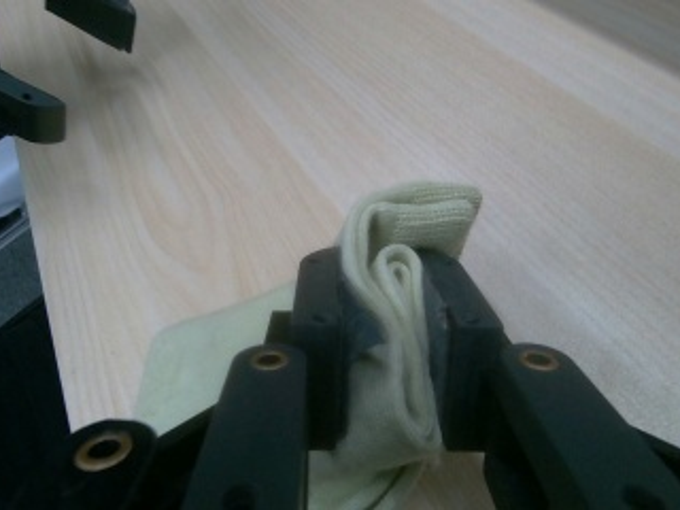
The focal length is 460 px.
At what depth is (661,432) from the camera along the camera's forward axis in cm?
10.1

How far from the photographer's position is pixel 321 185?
0.526 feet

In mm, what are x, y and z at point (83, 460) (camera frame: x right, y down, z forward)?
(-29, 23, 51)

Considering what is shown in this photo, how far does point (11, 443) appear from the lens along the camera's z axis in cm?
24.1

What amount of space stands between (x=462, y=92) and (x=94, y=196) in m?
0.155

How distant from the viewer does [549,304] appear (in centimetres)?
12.0

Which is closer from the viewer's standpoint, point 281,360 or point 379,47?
point 281,360

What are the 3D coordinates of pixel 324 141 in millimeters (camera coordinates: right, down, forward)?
(-6, -42, 170)

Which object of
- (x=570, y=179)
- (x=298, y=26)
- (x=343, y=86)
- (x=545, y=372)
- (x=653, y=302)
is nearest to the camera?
(x=545, y=372)

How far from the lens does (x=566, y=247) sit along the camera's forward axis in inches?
4.93

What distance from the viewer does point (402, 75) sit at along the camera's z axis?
0.565 feet

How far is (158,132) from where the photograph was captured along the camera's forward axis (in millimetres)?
201

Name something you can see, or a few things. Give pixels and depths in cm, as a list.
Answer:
- folded pale-yellow sock [411,228]: 9.1 cm

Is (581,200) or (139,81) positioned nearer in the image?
(581,200)

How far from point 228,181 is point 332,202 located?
1.79 inches

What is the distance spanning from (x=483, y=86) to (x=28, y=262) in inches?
50.15

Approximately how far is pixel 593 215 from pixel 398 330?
0.261 ft

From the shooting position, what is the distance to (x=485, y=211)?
0.450 ft
